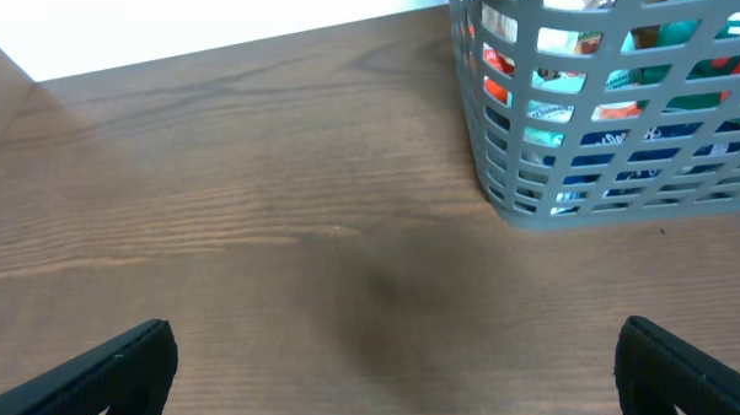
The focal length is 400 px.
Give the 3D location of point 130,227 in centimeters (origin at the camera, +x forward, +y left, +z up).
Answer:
(43.3, 26.3, -2.2)

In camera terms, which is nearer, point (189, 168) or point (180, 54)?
point (189, 168)

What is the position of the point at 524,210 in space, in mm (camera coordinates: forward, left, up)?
(325, -125, -2)

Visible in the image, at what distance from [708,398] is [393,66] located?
492 millimetres

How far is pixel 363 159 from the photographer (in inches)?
17.08

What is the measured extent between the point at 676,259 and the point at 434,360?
0.696 feet

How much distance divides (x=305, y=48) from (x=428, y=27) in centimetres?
17.3

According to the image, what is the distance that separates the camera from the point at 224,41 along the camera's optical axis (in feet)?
1.96

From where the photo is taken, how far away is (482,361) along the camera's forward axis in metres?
0.31

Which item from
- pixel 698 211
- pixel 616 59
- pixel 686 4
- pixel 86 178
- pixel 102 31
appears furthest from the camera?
pixel 102 31

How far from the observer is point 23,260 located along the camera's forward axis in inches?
16.99

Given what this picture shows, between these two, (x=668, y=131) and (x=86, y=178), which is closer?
(x=668, y=131)

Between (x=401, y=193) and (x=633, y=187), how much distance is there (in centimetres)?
19.6

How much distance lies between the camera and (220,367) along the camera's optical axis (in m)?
0.33

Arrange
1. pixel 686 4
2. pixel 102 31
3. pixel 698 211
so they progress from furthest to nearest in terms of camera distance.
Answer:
pixel 102 31
pixel 698 211
pixel 686 4

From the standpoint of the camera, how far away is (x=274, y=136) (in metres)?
0.47

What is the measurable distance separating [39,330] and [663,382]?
0.49 metres

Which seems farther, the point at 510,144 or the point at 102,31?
the point at 102,31

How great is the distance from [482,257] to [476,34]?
0.20 meters

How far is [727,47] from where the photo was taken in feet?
0.55

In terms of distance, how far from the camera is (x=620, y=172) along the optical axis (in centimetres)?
25.2

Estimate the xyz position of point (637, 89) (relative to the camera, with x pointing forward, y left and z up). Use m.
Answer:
(0.190, -0.128, 0.057)

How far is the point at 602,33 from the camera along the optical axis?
16.4 centimetres
